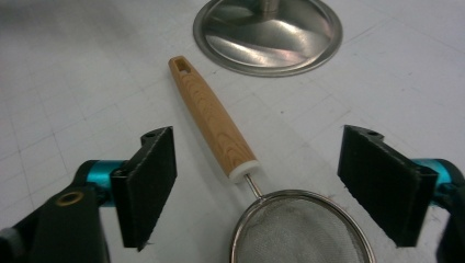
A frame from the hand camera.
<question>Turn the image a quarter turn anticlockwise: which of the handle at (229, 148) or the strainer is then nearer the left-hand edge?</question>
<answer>the handle</answer>
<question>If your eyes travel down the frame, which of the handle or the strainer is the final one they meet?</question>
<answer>the strainer</answer>
